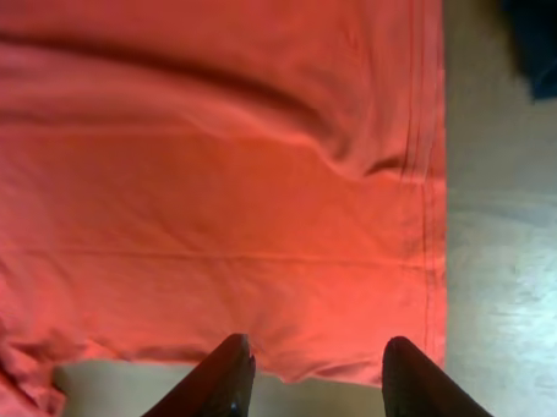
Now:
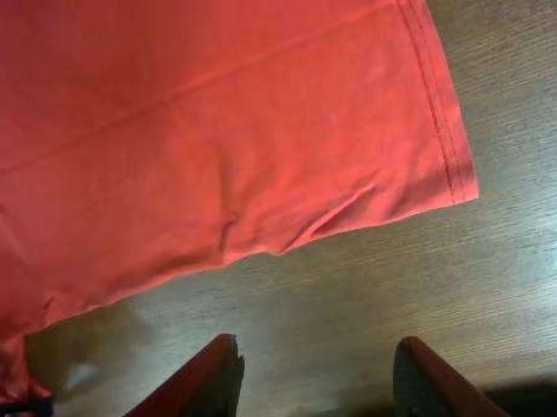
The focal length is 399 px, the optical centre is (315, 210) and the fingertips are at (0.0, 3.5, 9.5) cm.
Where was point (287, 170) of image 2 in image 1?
[307, 331]
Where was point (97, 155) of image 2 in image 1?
[160, 269]
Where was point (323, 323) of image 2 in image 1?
out of view
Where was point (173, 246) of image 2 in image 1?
[203, 346]
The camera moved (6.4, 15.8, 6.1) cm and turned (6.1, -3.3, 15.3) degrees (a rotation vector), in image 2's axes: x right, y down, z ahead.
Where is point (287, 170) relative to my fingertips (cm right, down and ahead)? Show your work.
Same point in image 1: (307, 331)
Lens distortion: small
With the camera's turn undone = (307, 331) rotated by (-6.1, 3.3, -15.3) degrees = (369, 374)
Shift in y = 374 - 170 = 204 px
Pixels from centre = 374 - 210 = 164 px
Depth = (focal length * move down - pixels from centre * move ahead) / shift = (399 * 15.8 - 164 * 6.1) / 204 = (6304.2 - 1000.4) / 204 = 5303.8 / 204 = 26.0 cm
Right of the camera = (x - centre x) * depth / focal length = (287 - 315) * 26.0 / 399 = -1.8 cm
Down from the camera = (y - centre y) * depth / focal length = (170 - 210) * 26.0 / 399 = -2.6 cm
From the fingertips = (right, down, depth) - fingertips = (-1.8, -2.6, 26.0) - (0.0, 3.5, 9.5) = (-1.8, -6.1, 16.5) cm
Between the fingers? no
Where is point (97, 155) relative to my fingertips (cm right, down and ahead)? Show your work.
Same point in image 1: (160, 269)
Lens distortion: small
With the camera's turn undone = (160, 269) rotated by (-6.1, 3.3, -15.3) degrees = (209, 348)
Shift in y = 348 - 155 = 193 px
Pixels from centre = 348 - 210 = 138 px
Depth = (focal length * move down - pixels from centre * move ahead) / shift = (399 * 15.8 - 138 * 6.1) / 193 = (6304.2 - 841.8) / 193 = 5462.4 / 193 = 28.3 cm
Right of the camera ~ -15.7 cm
Down from the camera ~ -3.9 cm
From the fingertips = (right, down, depth) - fingertips = (-15.7, -3.9, 28.3) - (0.0, 3.5, 9.5) = (-15.7, -7.4, 18.8) cm
Between the fingers? no
